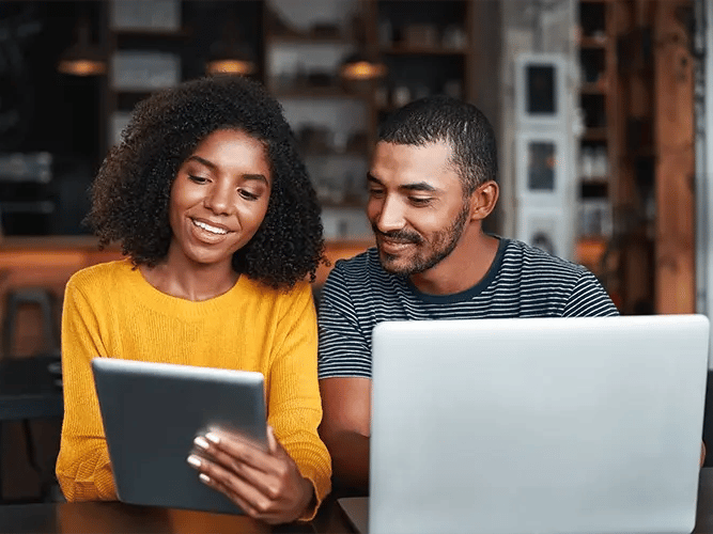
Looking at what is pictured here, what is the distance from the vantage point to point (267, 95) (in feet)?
5.88

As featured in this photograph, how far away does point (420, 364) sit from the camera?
1.08 meters

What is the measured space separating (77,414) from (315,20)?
21.5 ft

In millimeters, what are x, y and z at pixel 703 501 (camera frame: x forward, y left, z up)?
(1382, -489, -331)

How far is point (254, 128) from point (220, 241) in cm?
21

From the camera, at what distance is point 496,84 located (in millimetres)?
5265

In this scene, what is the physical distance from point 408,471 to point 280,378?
22.8 inches

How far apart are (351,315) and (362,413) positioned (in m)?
0.21

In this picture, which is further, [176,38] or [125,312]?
[176,38]

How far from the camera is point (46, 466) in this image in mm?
3416

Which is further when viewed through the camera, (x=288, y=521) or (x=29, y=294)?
(x=29, y=294)

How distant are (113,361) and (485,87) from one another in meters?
4.51

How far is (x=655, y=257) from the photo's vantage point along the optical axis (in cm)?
525

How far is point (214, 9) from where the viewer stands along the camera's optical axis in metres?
7.84

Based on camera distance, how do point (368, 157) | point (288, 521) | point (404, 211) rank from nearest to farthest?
point (288, 521) → point (404, 211) → point (368, 157)

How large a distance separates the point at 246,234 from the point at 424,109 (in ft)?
1.27

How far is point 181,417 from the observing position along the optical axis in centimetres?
115

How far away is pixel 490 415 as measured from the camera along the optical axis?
3.62 feet

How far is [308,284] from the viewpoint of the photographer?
1847 mm

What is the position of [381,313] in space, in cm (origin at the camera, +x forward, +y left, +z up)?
(177, -4, -8)

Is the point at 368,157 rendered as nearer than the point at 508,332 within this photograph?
No

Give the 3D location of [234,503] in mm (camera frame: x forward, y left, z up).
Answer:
(1228, 153, -297)

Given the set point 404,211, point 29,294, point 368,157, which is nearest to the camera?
point 404,211
